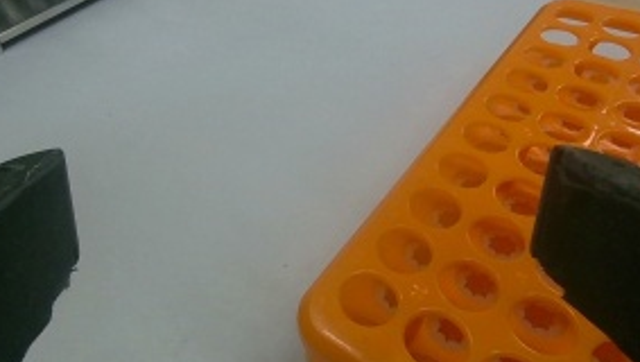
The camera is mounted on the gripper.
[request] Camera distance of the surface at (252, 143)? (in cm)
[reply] about 27.7 centimeters
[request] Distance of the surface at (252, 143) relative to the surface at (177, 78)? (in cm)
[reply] about 8.5 centimeters
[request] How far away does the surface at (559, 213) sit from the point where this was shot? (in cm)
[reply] about 8.5 centimeters
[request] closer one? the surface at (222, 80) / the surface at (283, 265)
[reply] the surface at (283, 265)
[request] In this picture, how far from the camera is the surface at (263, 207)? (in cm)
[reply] about 24.5 centimeters
